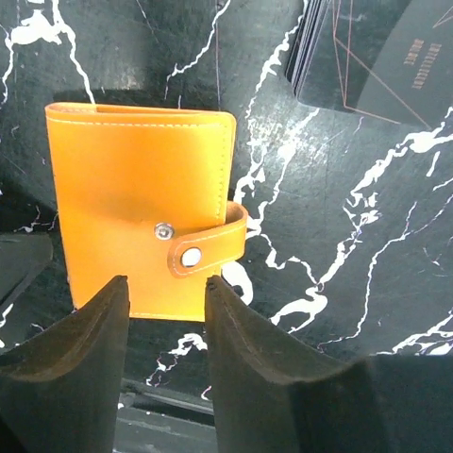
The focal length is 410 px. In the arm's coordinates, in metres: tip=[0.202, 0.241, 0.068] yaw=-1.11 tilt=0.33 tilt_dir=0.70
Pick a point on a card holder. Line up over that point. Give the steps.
Card holder: pixel (151, 222)
Spot straight below the gripper: (171, 234)
Gap right in the picture ~ -0.009 m
Gap up in the picture ~ 0.005 m
Picture right, in the arm's axes = (cos(yaw), sin(yaw)) = (cos(-1.11), sin(-1.11)) = (0.445, -0.896)
Picture up, in the arm's axes = (-sin(yaw), cos(yaw)) = (0.896, 0.445)
Move = gap right * picture right + gap up * picture up = -0.009 * (0.445, -0.896) + 0.005 * (0.896, 0.445) = (0.000, 0.010) m
Goal = tip + move = (0.202, 0.241) + (0.000, 0.010) = (0.202, 0.251) m
Length of the move = sqrt(0.000**2 + 0.010**2) = 0.010 m
Lined up already (within 0.02 m)? 0.010 < 0.02, so yes
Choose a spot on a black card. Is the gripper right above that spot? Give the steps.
Black card: pixel (385, 52)
Spot straight below the gripper: (171, 234)
Gap right in the picture ~ 0.072 m
Gap up in the picture ~ 0.074 m
Picture right, in the arm's axes = (cos(yaw), sin(yaw)) = (cos(-1.11), sin(-1.11)) = (0.445, -0.896)
Picture up, in the arm's axes = (-sin(yaw), cos(yaw)) = (0.896, 0.445)
Move = gap right * picture right + gap up * picture up = 0.072 * (0.445, -0.896) + 0.074 * (0.896, 0.445) = (0.098, -0.032) m
Goal = tip + move = (0.202, 0.241) + (0.098, -0.032) = (0.300, 0.209) m
Length of the move = sqrt(0.098**2 + (-0.032)**2) = 0.103 m
Lined up (within 0.02 m)? 0.103 >= 0.02, so no
